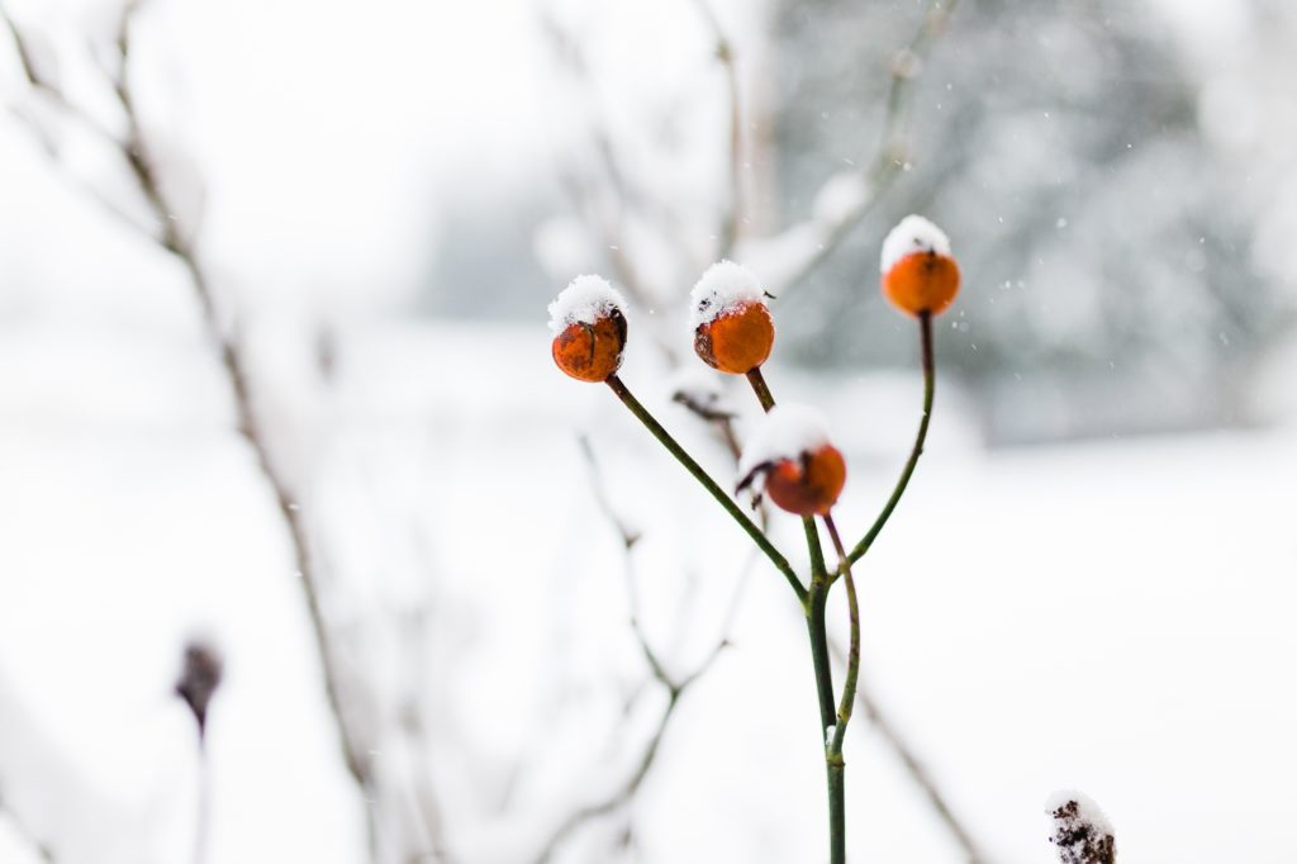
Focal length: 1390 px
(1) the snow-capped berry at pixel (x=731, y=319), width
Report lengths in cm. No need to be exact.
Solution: It measures about 1 centimeter.
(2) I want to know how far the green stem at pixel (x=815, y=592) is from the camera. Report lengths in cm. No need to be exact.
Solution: Roughly 18 centimeters from the viewpoint.
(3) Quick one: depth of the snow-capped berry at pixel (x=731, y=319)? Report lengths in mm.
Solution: It's 180 millimeters away.
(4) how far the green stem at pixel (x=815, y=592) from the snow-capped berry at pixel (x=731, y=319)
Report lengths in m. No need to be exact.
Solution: Roughly 0.04 meters.
